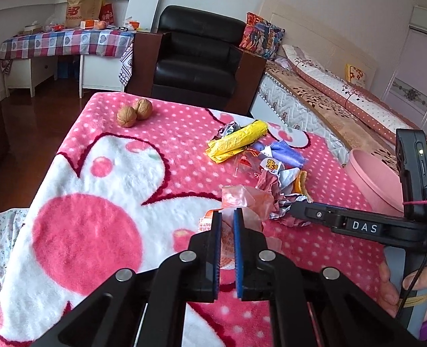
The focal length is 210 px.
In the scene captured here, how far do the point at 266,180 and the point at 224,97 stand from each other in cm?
128.4

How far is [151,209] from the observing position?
7.98 inches

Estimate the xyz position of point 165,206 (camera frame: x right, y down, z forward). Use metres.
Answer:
(-0.050, 0.034, 0.212)

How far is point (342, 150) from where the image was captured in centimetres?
67.0

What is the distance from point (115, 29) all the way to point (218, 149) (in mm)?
1446

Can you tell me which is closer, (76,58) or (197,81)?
(197,81)

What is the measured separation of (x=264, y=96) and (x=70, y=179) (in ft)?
4.39

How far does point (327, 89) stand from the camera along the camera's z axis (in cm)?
103.3

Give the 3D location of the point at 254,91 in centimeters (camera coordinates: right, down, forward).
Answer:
(28.9, -58.9, 139.0)

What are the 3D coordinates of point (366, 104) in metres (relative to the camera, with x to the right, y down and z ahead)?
(0.753, -0.334, 0.780)

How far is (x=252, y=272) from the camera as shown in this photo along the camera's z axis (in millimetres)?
72

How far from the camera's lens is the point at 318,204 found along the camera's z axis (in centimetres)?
18.0

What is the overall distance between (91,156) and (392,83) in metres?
3.61

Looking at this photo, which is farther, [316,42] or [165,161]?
[316,42]

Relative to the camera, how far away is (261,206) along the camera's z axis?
14.6 cm

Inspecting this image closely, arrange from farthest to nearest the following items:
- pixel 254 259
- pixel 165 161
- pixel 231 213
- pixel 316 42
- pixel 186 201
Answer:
1. pixel 316 42
2. pixel 165 161
3. pixel 186 201
4. pixel 231 213
5. pixel 254 259

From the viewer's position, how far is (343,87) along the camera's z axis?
36.71 inches

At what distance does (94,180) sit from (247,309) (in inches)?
7.90

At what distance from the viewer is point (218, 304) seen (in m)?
0.14

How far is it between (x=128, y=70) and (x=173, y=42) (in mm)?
550

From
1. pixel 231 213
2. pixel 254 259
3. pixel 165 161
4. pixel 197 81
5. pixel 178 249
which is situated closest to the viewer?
pixel 254 259

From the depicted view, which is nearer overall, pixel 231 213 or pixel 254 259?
pixel 254 259

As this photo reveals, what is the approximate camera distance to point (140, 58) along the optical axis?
1.14 m
